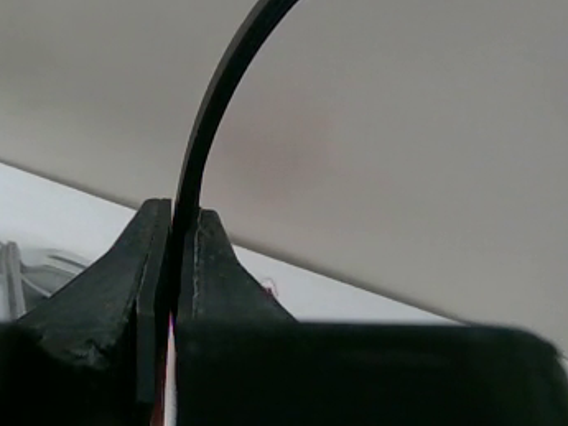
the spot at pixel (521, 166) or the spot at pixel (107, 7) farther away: The spot at pixel (521, 166).
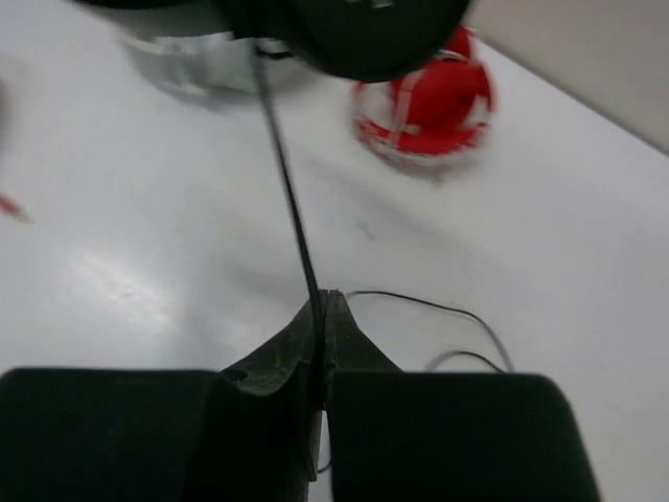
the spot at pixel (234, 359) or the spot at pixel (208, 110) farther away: The spot at pixel (208, 110).
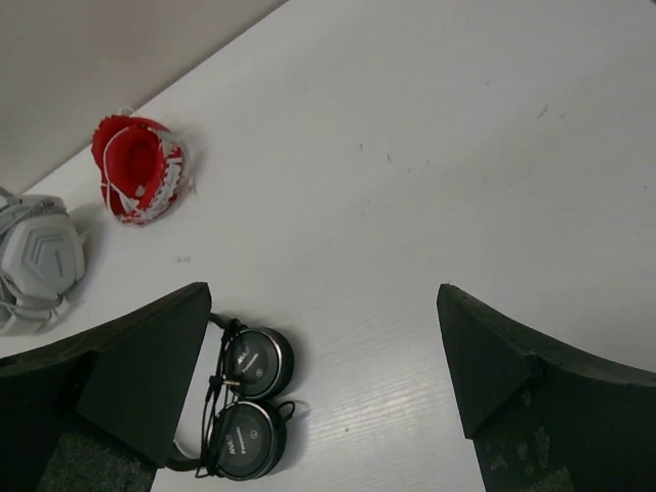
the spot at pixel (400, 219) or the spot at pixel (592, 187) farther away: The spot at pixel (400, 219).
